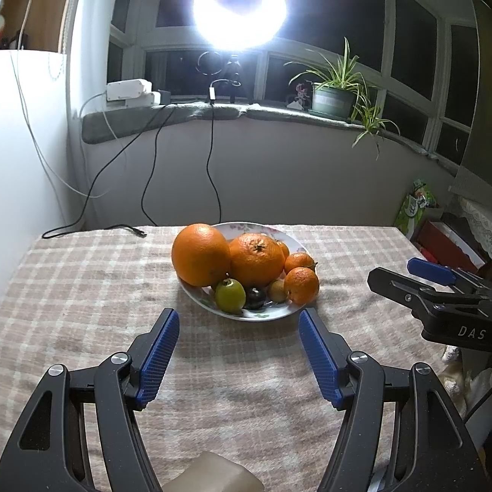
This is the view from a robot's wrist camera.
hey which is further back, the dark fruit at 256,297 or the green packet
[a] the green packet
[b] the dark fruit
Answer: a
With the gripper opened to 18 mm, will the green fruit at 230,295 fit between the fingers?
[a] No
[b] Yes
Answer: a
